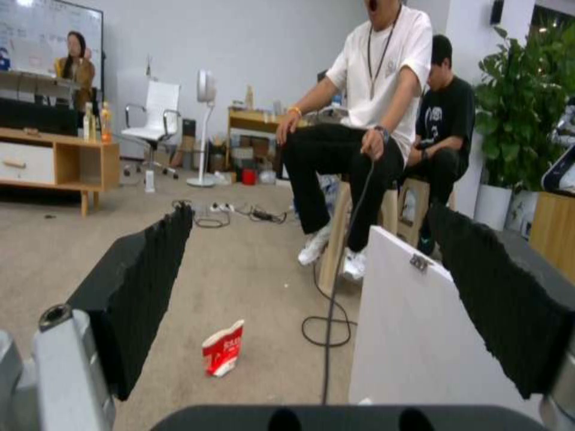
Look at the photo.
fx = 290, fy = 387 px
What's the camera's distance to point (60, 99), in feet? Round it. -> 10 feet
Between point (144, 95) and point (466, 150), which is at greater depth? -> point (144, 95)
Answer this for the image: point (77, 99) closer to the camera than point (408, 61)? (Y/N) -> N
What is the distance between the camera and point (322, 88), in feet? Round it. -> 5 feet
Find the distance between point (317, 298) and the camera. Give it in feet. Round it. -> 5 feet
If I drew a straight line from point (77, 99) to point (144, 95), how long would it be, in feet? Round it. -> 4 feet
